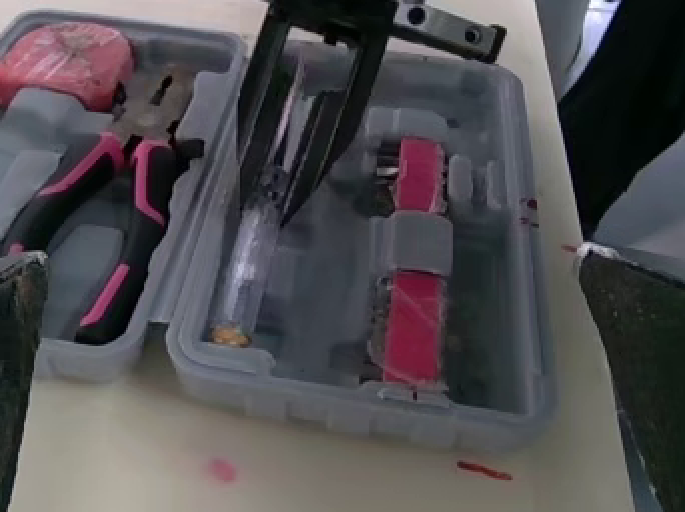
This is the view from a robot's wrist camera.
The distance from the camera to the spot at (419, 369) is 24 cm.
Of the spot at (51, 187) and the spot at (427, 395), the camera is farther from the spot at (51, 187).
The spot at (555, 117) is farther from the camera than the spot at (421, 405) by 14 cm.
From where the picture was taken, the spot at (361, 343) is about 26 cm away.
From the viewpoint of this photo, the spot at (39, 269) is 9 cm away.
